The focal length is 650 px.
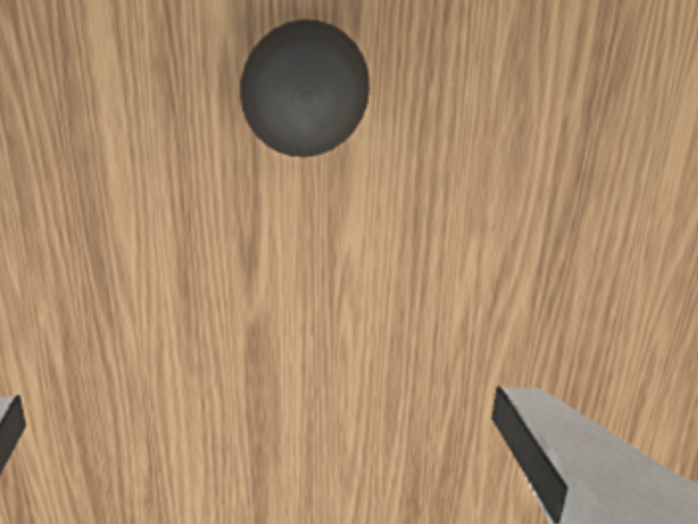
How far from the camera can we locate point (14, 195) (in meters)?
0.246

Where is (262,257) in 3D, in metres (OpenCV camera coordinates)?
(-0.035, -0.002, 0.266)

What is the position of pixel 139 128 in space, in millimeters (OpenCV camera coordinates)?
(-78, -50, 243)

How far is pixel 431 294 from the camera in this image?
279 mm

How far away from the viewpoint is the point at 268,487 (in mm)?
306

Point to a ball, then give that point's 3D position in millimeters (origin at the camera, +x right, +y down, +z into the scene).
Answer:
(304, 88), at (-14, -51, 204)

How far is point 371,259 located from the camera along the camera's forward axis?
0.889ft

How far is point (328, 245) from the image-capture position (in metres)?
0.267

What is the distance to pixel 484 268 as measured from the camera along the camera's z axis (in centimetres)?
27.8

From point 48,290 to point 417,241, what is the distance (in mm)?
154

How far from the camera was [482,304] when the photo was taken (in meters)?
0.283

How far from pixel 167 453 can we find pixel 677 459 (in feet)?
0.774

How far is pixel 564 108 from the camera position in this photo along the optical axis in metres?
0.259
